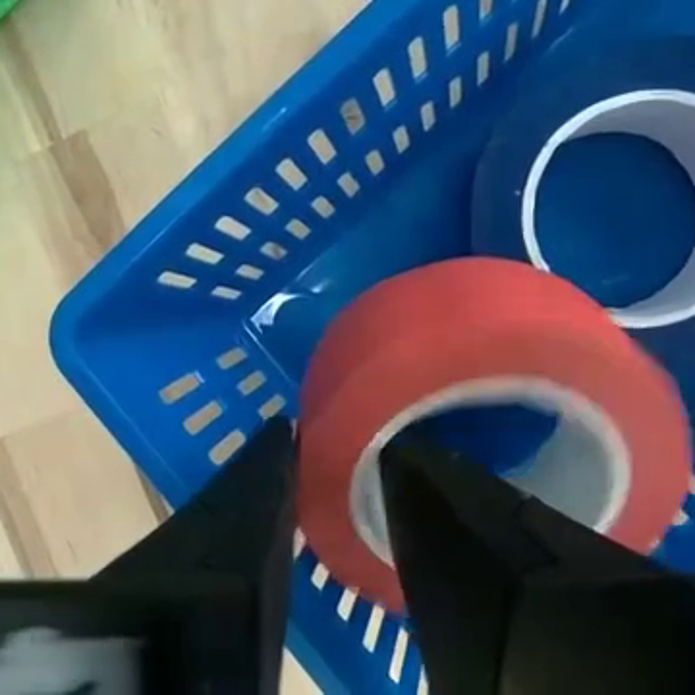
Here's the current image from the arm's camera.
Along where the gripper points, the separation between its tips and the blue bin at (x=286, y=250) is 4.0 cm.
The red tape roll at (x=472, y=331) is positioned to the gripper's right.
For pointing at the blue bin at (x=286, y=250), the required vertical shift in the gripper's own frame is up.
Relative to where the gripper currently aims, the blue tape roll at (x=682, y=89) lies 6.4 cm right and 6.0 cm up.
